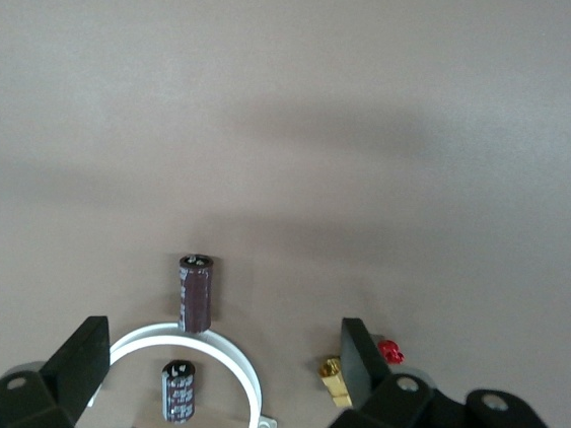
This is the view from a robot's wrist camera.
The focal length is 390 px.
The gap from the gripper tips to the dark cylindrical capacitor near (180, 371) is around 228 mm.
